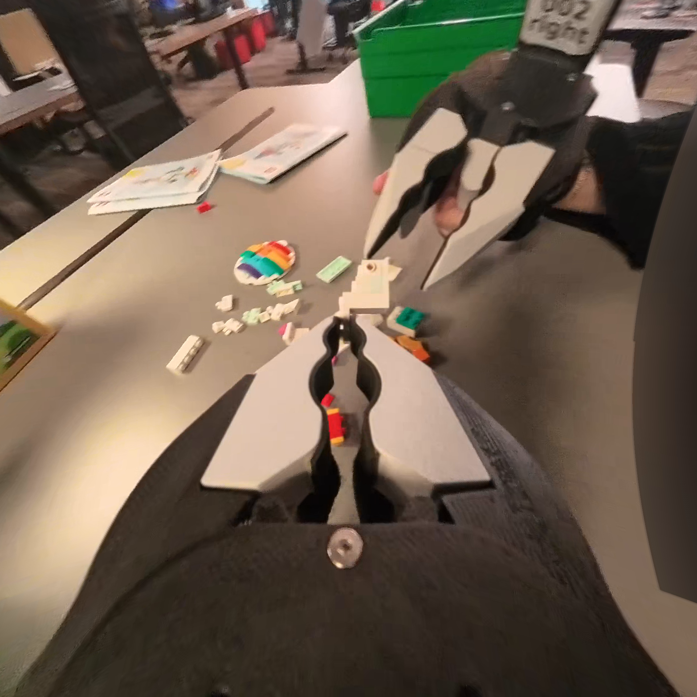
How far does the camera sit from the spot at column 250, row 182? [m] 0.420
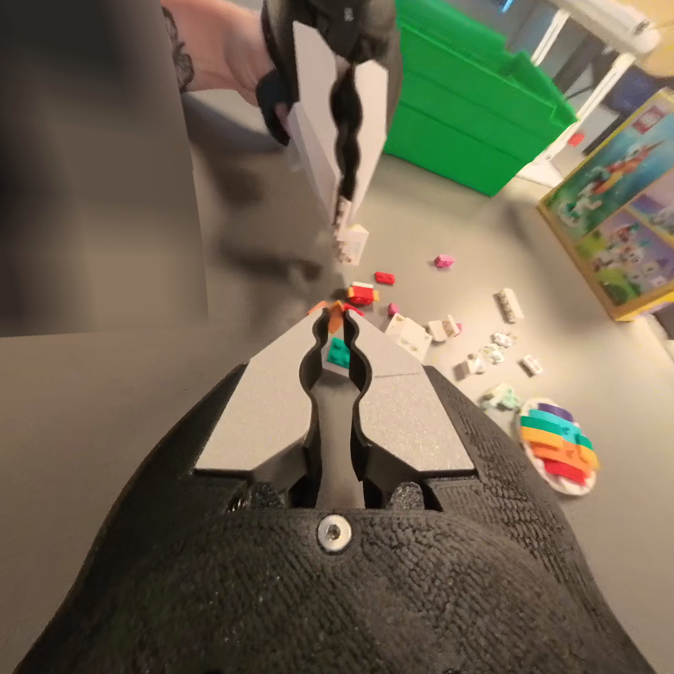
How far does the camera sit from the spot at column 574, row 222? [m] 0.357
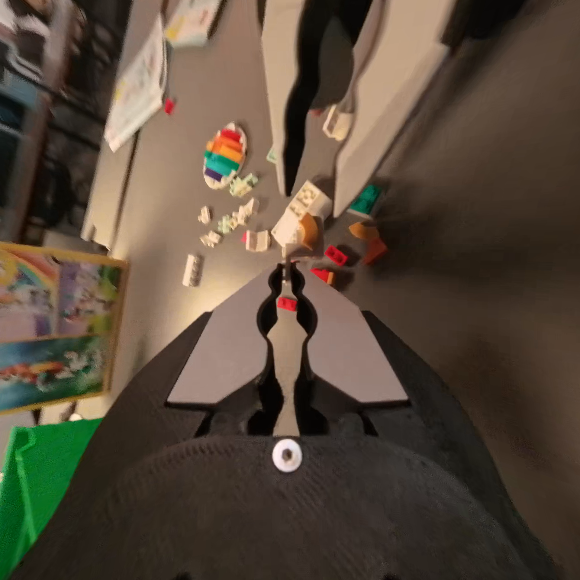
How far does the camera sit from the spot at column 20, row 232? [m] 1.607
